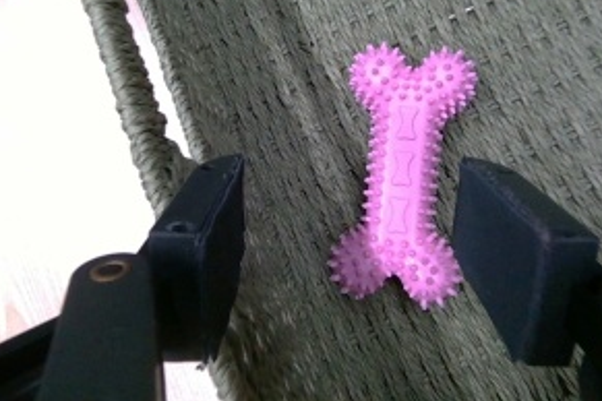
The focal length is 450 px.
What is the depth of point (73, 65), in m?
0.27
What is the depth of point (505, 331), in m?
0.08
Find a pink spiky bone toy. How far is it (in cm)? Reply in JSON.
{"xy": [404, 176], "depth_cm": 19.7}
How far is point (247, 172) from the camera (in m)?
0.24
